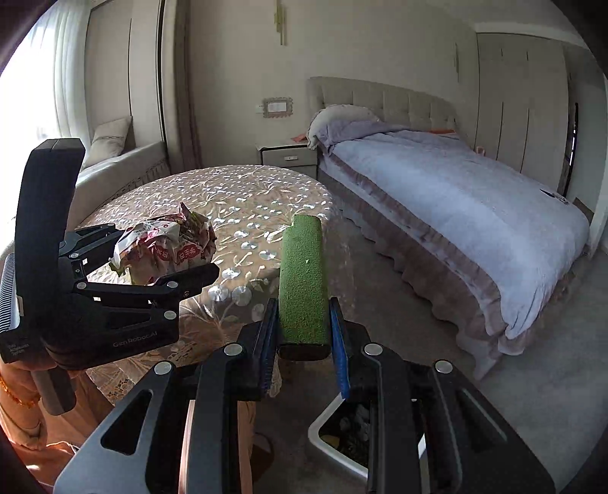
The camera is separated from the green textured box by 12 centimeters.
